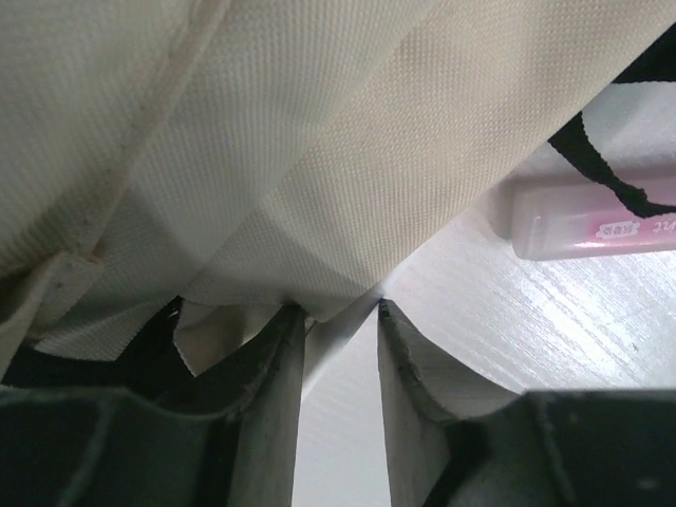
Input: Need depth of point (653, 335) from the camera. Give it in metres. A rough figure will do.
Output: 0.17 m
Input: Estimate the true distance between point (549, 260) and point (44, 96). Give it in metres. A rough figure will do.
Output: 0.14 m
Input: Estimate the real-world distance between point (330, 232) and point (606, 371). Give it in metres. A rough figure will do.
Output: 0.13 m
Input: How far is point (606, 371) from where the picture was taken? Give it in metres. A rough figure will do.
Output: 0.18 m
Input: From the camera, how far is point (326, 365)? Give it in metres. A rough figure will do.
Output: 0.16 m
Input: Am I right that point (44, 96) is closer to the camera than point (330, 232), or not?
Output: Yes
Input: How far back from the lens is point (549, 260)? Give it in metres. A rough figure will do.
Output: 0.14 m
